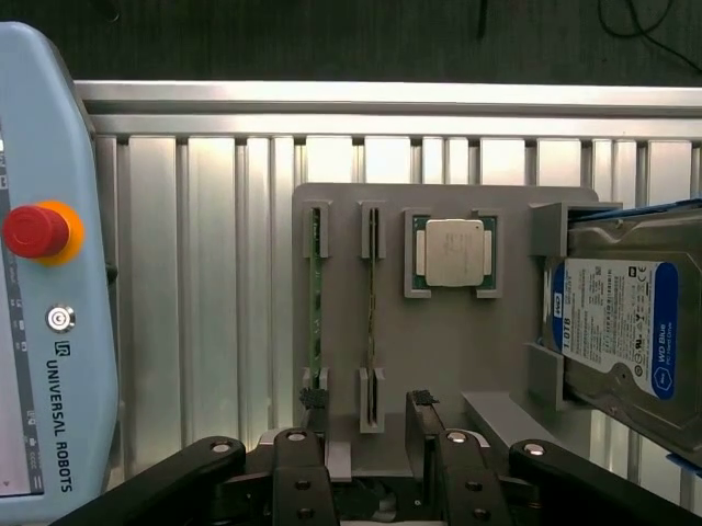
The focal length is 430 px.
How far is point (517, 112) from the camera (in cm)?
30.2
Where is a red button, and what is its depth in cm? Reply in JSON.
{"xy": [35, 230], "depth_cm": 22.6}
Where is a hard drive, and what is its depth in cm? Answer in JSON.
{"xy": [622, 311], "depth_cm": 20.9}
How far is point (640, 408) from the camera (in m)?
0.197
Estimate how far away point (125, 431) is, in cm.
29.2
